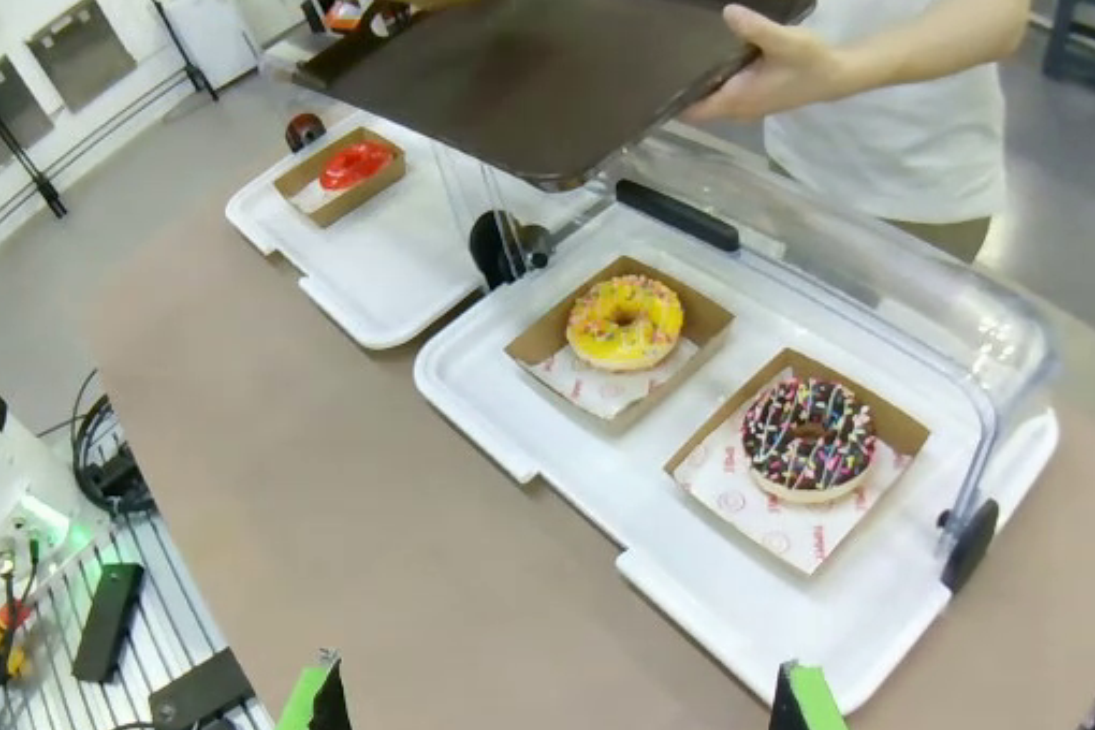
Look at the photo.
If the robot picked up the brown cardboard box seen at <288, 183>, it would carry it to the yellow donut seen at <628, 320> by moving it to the right in the frame.
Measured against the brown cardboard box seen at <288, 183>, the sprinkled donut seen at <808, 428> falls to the right in the image.
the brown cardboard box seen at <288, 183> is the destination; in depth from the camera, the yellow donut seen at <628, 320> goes farther
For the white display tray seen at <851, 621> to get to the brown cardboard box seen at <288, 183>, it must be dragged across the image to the left.
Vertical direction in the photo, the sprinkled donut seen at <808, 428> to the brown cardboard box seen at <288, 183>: up.
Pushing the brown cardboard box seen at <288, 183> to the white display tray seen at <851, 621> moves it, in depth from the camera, closer
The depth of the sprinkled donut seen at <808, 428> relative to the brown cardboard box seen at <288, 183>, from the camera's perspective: closer.
